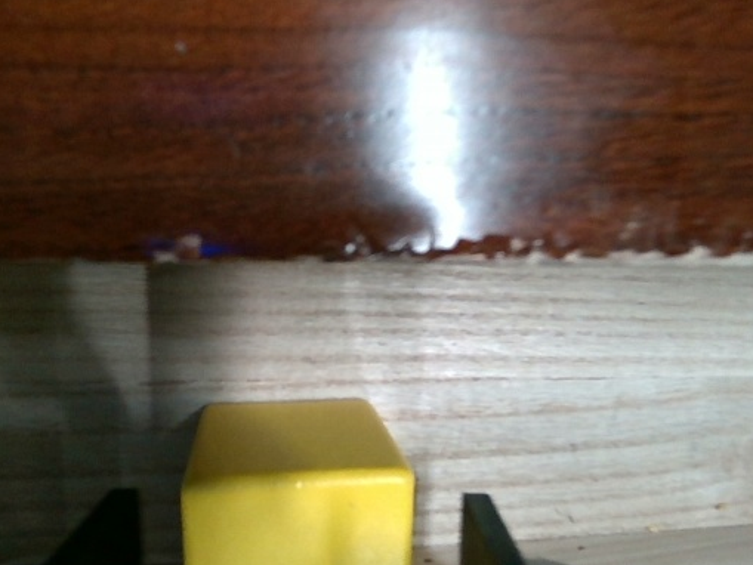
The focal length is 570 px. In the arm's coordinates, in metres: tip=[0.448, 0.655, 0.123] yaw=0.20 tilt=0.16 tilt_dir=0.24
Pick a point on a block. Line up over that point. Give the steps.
Block: pixel (299, 490)
Where the gripper would land: (306, 509)
Offset right in the picture ≈ -0.005 m
Offset up in the picture ≈ 0.024 m
Picture right, in the arm's axes = (cos(yaw), sin(yaw)) = (cos(0.20), sin(0.20)) = (0.980, 0.199)
Picture up, in the arm's axes = (-sin(yaw), cos(yaw)) = (-0.199, 0.980)
Move = offset right · picture right + offset up · picture up = -0.005 · (0.980, 0.199) + 0.024 · (-0.199, 0.980) = (-0.010, 0.023) m
New position = tip + move = (0.448, 0.655) + (-0.010, 0.023) = (0.438, 0.678) m
Distance to move = √((-0.010)² + 0.023²) = 0.025 m
Lined up before the move (within 0.02 m)? 0.025 ≥ 0.02, so no
